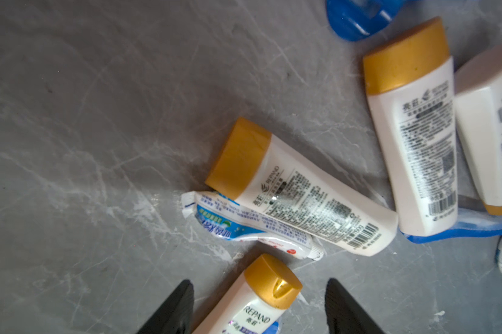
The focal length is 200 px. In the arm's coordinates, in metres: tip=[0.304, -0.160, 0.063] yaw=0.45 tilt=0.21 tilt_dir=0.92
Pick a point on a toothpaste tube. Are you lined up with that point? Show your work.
Toothpaste tube: at (233, 222)
Where the gripper would land: (251, 245)
Error right in the image ≈ -0.009 m
Error up in the image ≈ 0.013 m
Image right, in the arm's axes = (cos(yaw), sin(yaw)) = (cos(0.45), sin(0.45)) = (0.900, 0.435)
Image up, in the arm's axes = (-sin(yaw), cos(yaw)) = (-0.435, 0.900)
Move = error right × image right + error up × image up = -0.009 × (0.900, 0.435) + 0.013 × (-0.435, 0.900) = (-0.014, 0.008) m
New position = tip + move = (0.304, -0.160) + (-0.014, 0.008) = (0.290, -0.152) m
Distance to move = √((-0.014)² + 0.008²) = 0.016 m
Lined up (within 0.02 m)? 0.016 < 0.02, so yes
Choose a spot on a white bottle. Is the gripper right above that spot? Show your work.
White bottle: at (408, 66)
Where the gripper would land: (251, 245)
Error right in the image ≈ 0.076 m
Error up in the image ≈ 0.091 m
Image right, in the arm's axes = (cos(yaw), sin(yaw)) = (cos(0.45), sin(0.45)) = (0.900, 0.435)
Image up, in the arm's axes = (-sin(yaw), cos(yaw)) = (-0.435, 0.900)
Move = error right × image right + error up × image up = 0.076 × (0.900, 0.435) + 0.091 × (-0.435, 0.900) = (0.029, 0.115) m
New position = tip + move = (0.304, -0.160) + (0.029, 0.115) = (0.333, -0.045) m
Distance to move = √(0.029² + 0.115²) = 0.119 m
Lined up (within 0.02 m)? 0.119 ≥ 0.02, so no
